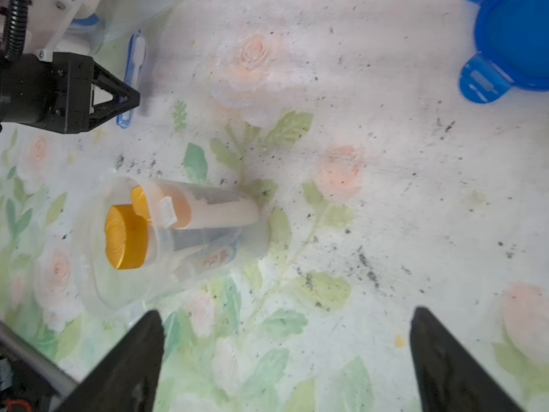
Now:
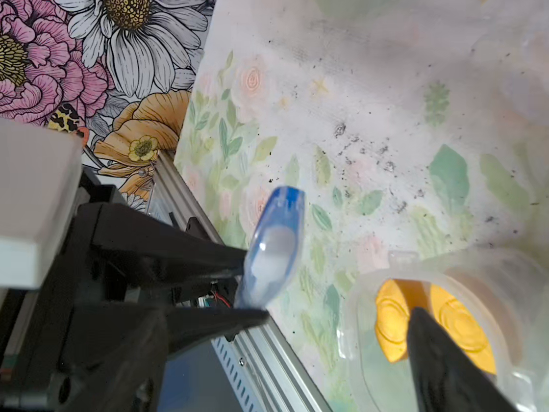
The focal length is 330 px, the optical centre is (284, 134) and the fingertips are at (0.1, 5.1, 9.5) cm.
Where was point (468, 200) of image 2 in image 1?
[208, 175]
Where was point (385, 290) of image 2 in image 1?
[110, 217]
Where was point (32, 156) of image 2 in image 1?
out of view
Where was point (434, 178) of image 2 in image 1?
[187, 169]
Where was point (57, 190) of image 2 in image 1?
out of view
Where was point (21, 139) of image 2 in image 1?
out of view
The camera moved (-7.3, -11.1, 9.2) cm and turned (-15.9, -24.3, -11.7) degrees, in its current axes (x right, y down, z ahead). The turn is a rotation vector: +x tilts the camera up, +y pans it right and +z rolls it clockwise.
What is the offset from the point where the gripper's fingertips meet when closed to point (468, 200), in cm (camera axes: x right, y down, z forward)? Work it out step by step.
In image 1: (208, 175)
Lens distortion: small
Without the rotation = (208, 175) rotated by (15.9, 24.3, 11.7) degrees = (353, 80)
Parallax in y = 80 - 200 = -120 px
Pixels from centre = 80 - 134 = -54 px
Depth = (focal length × move down - pixels from centre × move ahead) / parallax = (330 × (-11.1) - (-54) × 9.2) / (-120) = (-3663 - (-496.8)) / (-120) = -3166.2 / (-120) = 26.4 cm
Right of the camera ≈ 14.8 cm
Down from the camera ≈ 4.9 cm
Offset = (right, down, depth) - fingertips = (14.8, 4.9, 26.4) - (0.1, 5.1, 9.5) = (14.7, -0.2, 16.9) cm
Between the fingers? no
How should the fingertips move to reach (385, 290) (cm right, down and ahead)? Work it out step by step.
In image 1: (110, 217)
Lens distortion: small
Without the rotation = (110, 217) rotated by (15.9, 24.3, 11.7) degrees = (263, 100)
Parallax in y = 100 - 290 = -190 px
Pixels from centre = 100 - 134 = -34 px
Depth = (focal length × move down - pixels from centre × move ahead) / parallax = (330 × (-11.1) - (-34) × 9.2) / (-190) = (-3663 - (-312.8)) / (-190) = -3350.2 / (-190) = 17.6 cm
Right of the camera ≈ 5.4 cm
Down from the camera ≈ 7.7 cm
Offset = (right, down, depth) - fingertips = (5.4, 7.7, 17.6) - (0.1, 5.1, 9.5) = (5.3, 2.6, 8.1) cm
Between the fingers? no
